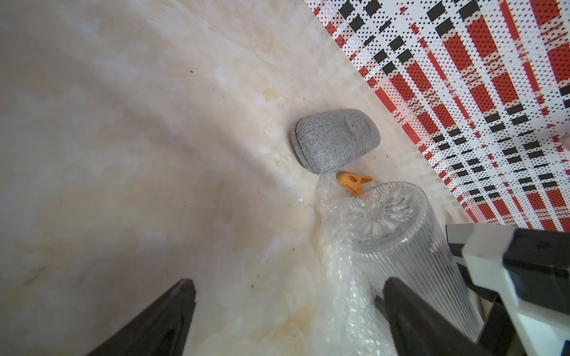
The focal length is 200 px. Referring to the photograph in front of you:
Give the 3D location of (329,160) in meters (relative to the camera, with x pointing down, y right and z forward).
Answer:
(-0.014, 0.040, 0.191)

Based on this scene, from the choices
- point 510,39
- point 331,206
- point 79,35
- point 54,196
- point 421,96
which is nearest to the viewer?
point 54,196

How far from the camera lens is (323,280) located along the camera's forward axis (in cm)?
18.2

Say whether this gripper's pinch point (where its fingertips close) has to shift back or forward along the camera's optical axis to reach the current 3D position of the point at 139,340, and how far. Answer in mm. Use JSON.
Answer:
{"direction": "back", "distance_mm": 34}

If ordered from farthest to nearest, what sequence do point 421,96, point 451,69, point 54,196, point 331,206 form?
1. point 421,96
2. point 451,69
3. point 331,206
4. point 54,196

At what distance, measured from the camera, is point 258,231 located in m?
0.157

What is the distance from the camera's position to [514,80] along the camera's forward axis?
375 mm

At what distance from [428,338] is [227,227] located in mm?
120

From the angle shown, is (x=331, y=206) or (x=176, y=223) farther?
(x=331, y=206)

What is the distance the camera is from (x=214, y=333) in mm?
120

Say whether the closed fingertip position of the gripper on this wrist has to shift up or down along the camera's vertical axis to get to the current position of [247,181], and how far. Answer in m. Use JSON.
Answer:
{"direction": "up", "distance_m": 0.046}

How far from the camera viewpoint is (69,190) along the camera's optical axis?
0.101 metres

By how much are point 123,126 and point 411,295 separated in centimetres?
17.5

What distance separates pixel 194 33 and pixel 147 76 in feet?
0.221

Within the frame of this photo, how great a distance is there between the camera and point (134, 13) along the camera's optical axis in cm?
15.2

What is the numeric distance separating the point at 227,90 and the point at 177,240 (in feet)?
0.417

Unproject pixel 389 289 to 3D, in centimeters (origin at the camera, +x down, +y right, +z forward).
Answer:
(4.8, 4.6, 9.1)

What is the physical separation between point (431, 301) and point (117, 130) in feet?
0.773

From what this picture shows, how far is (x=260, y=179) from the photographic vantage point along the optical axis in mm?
174

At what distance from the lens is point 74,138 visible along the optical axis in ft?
0.356

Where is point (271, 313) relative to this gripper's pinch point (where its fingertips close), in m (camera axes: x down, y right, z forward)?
(0.042, -0.012, 0.048)

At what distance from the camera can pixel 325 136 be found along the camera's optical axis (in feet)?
0.633

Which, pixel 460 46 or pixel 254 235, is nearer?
pixel 254 235

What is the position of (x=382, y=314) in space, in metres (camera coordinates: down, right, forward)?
(0.125, 0.091, 0.193)

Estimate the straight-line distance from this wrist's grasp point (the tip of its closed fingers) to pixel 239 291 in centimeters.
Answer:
5.7

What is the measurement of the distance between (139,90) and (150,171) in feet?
0.182
